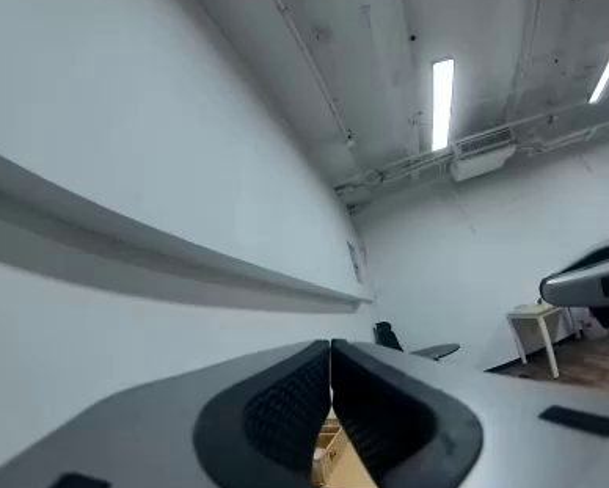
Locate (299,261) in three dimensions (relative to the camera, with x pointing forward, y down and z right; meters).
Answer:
(1.426, 0.105, -0.034)

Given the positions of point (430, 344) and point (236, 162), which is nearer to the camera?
point (236, 162)

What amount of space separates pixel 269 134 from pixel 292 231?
0.775 meters

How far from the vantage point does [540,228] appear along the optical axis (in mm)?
2627

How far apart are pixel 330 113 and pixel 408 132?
1.235 metres

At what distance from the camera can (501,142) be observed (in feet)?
8.494

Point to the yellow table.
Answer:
[339, 458]

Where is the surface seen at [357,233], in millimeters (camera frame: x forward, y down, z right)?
(4044, -188, 917)

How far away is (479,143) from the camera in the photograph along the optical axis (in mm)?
2734

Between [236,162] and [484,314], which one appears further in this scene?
[484,314]

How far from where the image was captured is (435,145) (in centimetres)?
241.6

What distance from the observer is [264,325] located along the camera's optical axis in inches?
46.53

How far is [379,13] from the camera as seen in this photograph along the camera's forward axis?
4.568ft

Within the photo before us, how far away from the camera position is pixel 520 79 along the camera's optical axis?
191.5 cm

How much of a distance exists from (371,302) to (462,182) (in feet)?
8.380

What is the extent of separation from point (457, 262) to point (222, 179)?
346.9 cm

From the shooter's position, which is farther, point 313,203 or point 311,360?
point 313,203

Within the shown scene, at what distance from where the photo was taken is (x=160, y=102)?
2.296 feet
